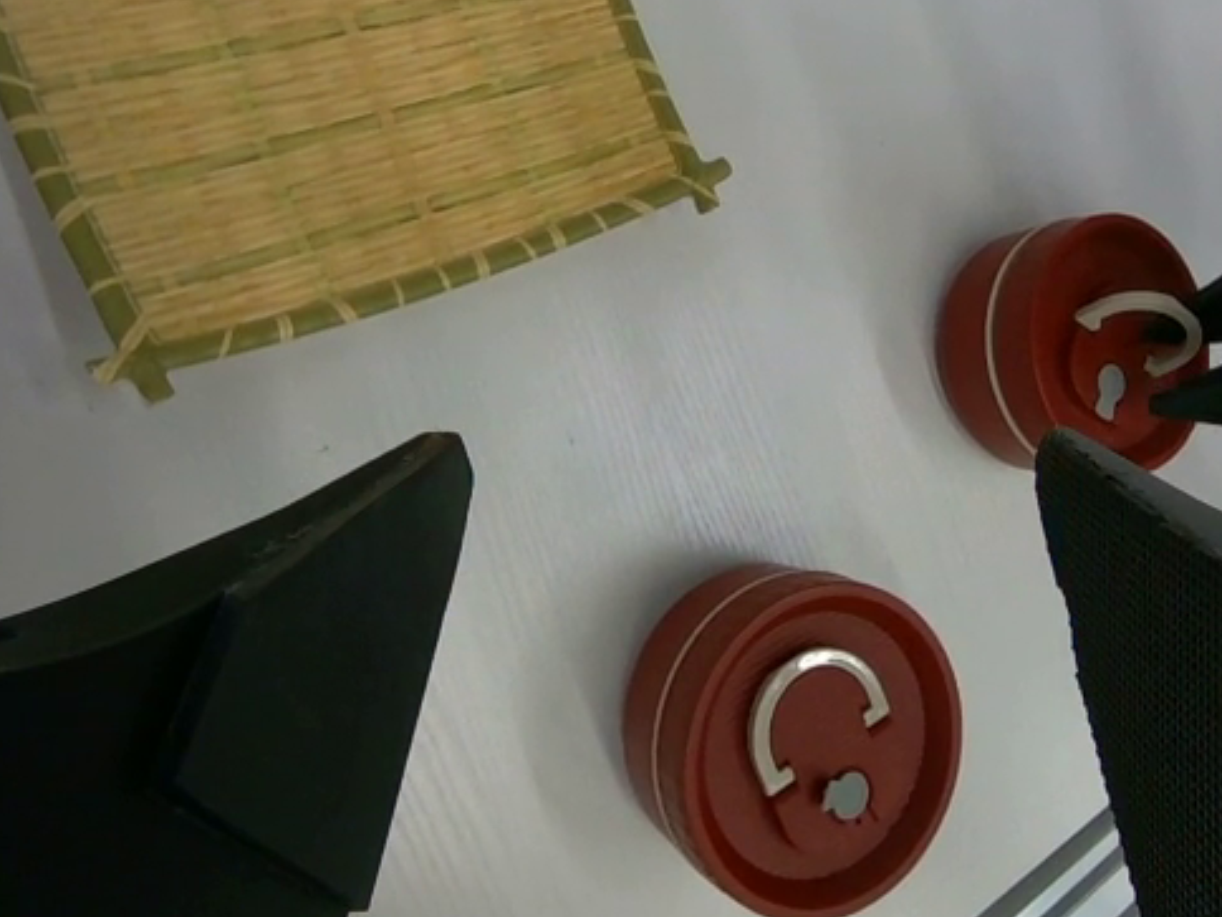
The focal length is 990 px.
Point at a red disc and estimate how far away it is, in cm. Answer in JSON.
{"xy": [811, 814], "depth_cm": 33.8}
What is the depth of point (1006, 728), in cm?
46.1
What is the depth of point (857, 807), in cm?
34.5
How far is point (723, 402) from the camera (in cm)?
40.4
